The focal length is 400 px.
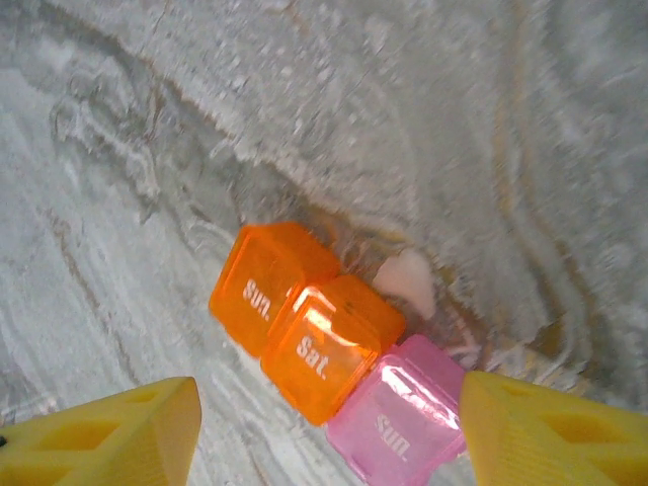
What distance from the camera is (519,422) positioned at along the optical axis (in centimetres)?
6.7

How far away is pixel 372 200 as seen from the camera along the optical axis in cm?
12.6

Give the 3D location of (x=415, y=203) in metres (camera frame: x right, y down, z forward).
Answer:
(0.027, -0.012, 0.119)

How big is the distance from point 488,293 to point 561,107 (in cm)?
5.1

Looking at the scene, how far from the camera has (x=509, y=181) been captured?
0.105m

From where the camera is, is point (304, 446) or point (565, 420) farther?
point (304, 446)

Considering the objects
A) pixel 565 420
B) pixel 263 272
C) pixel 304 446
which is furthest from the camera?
pixel 304 446

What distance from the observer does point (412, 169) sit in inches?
4.64

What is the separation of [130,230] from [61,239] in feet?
0.236

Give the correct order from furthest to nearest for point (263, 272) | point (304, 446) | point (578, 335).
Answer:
point (304, 446), point (263, 272), point (578, 335)

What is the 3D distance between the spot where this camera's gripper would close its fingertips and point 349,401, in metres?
0.020

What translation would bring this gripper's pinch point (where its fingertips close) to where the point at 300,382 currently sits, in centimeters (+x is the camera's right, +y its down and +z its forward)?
(-0.9, 0.6, 2.4)

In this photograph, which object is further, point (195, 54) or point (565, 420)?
point (195, 54)

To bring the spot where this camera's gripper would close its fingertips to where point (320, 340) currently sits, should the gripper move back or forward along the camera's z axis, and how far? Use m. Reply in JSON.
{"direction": "forward", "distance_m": 0.018}

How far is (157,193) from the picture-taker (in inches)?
7.17

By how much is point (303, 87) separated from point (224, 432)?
150mm

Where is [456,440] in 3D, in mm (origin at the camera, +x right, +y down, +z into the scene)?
(32, 48, 95)

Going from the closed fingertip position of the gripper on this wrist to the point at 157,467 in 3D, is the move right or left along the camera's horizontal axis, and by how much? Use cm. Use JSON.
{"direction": "left", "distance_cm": 3.2}

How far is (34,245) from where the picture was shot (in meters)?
0.255

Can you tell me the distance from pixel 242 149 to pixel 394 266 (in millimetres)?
74

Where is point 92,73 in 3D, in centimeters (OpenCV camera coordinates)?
(-11.8, -8.6, 19.8)

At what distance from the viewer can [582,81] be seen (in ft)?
0.307

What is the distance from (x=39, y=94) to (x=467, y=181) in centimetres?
24.7

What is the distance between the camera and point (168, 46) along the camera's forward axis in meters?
0.167

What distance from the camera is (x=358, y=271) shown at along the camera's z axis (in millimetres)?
132

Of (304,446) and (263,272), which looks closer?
(263,272)

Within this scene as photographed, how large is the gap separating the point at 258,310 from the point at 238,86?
85 mm
